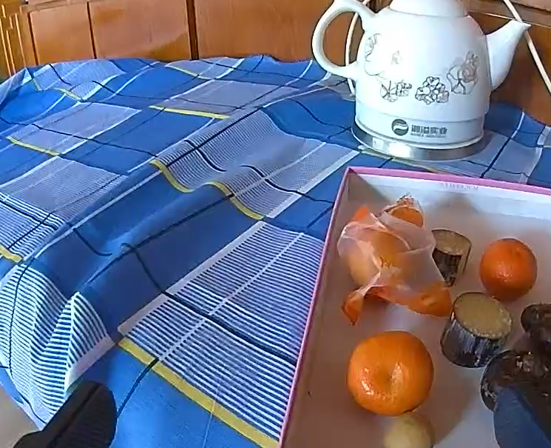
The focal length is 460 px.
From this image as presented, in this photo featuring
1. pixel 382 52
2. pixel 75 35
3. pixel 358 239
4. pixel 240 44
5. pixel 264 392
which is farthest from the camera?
pixel 75 35

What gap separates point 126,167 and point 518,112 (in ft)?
1.655

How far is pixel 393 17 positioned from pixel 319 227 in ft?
0.781

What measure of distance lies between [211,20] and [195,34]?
0.056 m

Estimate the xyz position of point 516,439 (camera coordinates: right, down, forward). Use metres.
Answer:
(0.053, 0.048, 0.083)

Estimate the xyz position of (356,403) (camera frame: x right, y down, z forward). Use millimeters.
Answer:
(40, 90, 215)

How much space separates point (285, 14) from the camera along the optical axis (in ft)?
2.300

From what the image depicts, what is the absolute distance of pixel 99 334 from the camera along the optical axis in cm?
25.7

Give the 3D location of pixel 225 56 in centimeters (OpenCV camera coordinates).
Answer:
(-9.8, -31.7, 81.8)

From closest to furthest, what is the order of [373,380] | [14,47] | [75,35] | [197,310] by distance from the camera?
1. [373,380]
2. [197,310]
3. [75,35]
4. [14,47]

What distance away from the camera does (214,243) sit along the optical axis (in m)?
0.342

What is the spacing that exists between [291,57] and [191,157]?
38.4 cm

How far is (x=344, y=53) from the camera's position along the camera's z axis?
67.7 centimetres

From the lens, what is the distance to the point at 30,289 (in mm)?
298

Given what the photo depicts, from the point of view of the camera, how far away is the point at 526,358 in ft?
0.651

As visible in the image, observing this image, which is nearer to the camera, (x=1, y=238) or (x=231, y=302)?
(x=231, y=302)

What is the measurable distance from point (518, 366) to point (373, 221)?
0.117m

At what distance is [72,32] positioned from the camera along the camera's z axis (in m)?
1.066

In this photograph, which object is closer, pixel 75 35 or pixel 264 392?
pixel 264 392

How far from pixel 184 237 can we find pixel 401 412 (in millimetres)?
204

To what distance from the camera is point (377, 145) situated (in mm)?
468

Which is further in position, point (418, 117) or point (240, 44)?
point (240, 44)

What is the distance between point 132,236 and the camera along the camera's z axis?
314 mm
